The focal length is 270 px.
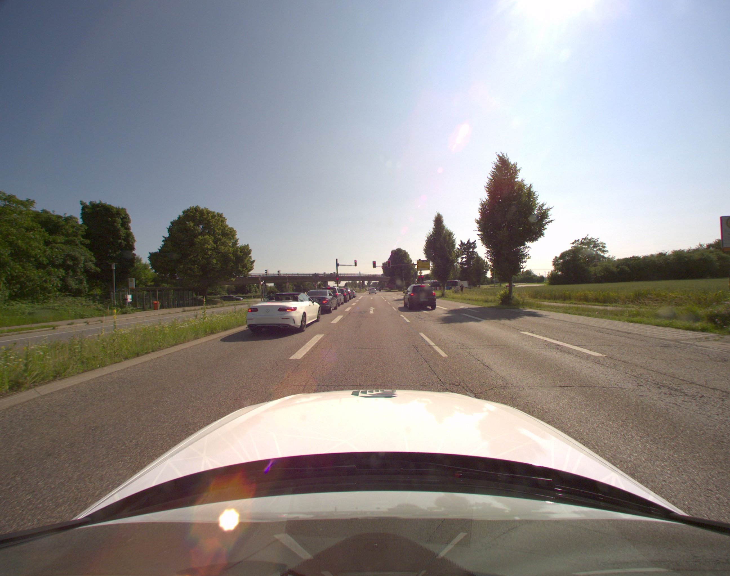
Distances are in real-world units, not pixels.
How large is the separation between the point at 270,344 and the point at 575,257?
7133 centimetres

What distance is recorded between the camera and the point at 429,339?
7.77 metres

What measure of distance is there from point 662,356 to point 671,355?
0.80 feet

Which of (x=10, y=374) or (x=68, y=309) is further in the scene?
(x=68, y=309)

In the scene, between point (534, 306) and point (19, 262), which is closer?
point (534, 306)

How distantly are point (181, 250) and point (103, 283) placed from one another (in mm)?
8839

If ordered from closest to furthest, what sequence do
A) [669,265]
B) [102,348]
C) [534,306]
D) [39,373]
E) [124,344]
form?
[39,373], [102,348], [124,344], [534,306], [669,265]

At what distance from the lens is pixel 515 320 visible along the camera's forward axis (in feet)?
38.5

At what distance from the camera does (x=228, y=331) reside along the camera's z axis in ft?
31.0

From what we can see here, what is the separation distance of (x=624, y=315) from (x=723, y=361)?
25.5ft

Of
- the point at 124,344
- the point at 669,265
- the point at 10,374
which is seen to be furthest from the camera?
the point at 669,265

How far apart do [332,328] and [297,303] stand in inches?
61.5

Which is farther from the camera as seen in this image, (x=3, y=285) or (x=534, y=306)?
(x=3, y=285)

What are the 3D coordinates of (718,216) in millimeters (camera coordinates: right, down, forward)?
(10060, -1998, 7876)

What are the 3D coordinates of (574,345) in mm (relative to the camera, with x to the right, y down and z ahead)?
(5087, 1453, 6803)

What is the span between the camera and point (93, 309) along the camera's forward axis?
77.0 feet

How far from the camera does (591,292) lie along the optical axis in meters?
20.4

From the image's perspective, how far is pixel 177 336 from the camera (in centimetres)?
784

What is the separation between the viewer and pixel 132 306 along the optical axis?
2897cm

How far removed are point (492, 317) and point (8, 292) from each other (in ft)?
109

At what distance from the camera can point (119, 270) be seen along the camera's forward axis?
33139 mm

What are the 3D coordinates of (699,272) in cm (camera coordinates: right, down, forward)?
(6786, -279, 5623)

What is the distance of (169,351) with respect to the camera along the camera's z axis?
6642mm
